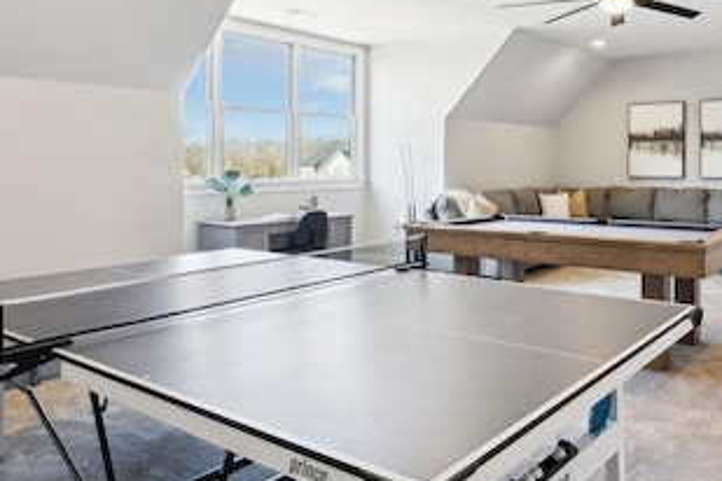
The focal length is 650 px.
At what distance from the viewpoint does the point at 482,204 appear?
22.9 feet

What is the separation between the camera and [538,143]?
8666 mm

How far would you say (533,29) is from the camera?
651 cm

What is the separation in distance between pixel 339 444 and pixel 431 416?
0.20 metres

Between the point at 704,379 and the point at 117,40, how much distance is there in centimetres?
401

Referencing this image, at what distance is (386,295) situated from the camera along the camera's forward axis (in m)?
2.46

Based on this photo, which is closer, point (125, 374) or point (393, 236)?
point (125, 374)

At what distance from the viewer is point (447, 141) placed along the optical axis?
7.29 m

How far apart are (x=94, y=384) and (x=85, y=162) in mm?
2994

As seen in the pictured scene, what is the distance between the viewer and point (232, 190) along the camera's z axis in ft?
20.3

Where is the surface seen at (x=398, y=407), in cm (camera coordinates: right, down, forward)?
(9, 34, 139)

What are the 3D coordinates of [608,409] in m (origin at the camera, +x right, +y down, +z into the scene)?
(0.79, 0.53, 2.01)

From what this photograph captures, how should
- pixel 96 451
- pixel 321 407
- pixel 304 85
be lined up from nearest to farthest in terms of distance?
pixel 321 407, pixel 96 451, pixel 304 85

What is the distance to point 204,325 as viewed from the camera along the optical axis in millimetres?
2129

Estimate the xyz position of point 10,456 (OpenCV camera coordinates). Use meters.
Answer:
(-1.39, 0.86, 3.15)

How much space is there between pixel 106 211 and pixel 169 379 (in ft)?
10.4

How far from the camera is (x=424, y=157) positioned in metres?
7.45

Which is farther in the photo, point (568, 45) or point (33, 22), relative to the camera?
point (568, 45)

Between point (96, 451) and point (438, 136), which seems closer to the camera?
point (96, 451)

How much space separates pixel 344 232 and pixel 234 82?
1840 mm

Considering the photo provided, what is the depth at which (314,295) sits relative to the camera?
2518mm

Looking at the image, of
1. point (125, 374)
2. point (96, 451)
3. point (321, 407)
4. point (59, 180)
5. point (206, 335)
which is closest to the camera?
point (321, 407)

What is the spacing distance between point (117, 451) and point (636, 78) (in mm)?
7431
